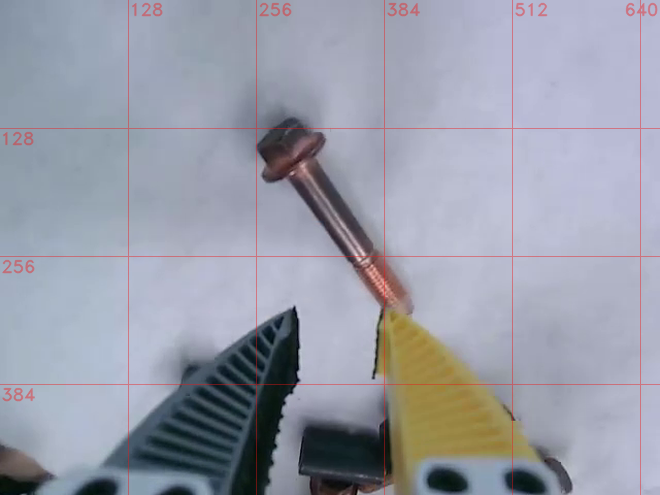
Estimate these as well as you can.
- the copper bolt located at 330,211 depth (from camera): 143 millimeters
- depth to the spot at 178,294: 169 millimeters
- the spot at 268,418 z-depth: 100 millimeters
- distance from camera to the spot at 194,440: 85 millimeters
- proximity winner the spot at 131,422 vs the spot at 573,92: the spot at 573,92
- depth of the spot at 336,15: 126 millimeters
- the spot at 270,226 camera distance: 155 millimeters
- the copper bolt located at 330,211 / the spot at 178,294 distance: 67 millimeters
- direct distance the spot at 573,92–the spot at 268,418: 118 millimeters
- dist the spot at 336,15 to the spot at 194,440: 110 millimeters
